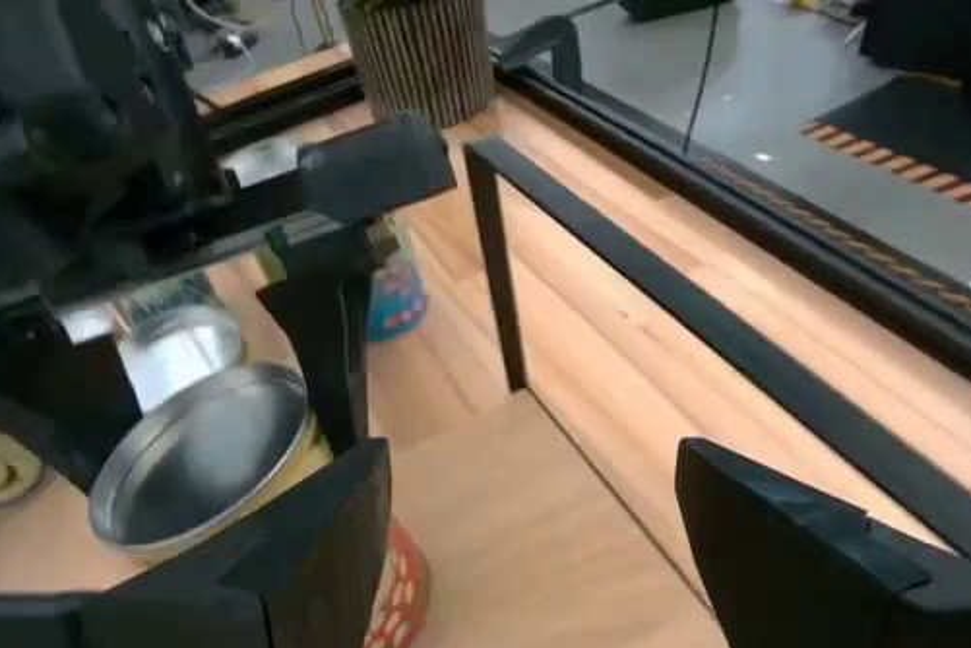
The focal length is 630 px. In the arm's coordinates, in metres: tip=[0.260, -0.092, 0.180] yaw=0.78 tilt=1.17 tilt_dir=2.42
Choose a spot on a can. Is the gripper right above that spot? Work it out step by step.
Can: at (208, 466)
Where the gripper would land: below the picture
Gap right in the picture ≈ -0.099 m
Gap up in the picture ≈ 0.042 m
Picture right, in the arm's axes = (cos(yaw), sin(yaw)) = (cos(0.78), sin(0.78)) = (0.711, 0.703)
Picture up, in the arm's axes = (-sin(yaw), cos(yaw)) = (-0.703, 0.711)
Move = gap right · picture right + gap up · picture up = -0.099 · (0.711, 0.703) + 0.042 · (-0.703, 0.711) = (-0.100, -0.040) m
Goal = tip + move = (0.260, -0.092) + (-0.100, -0.040) = (0.160, -0.132) m
Distance to move = √((-0.100)² + (-0.040)²) = 0.108 m
Lined up (within 0.02 m)? 0.108 ≥ 0.02, so no
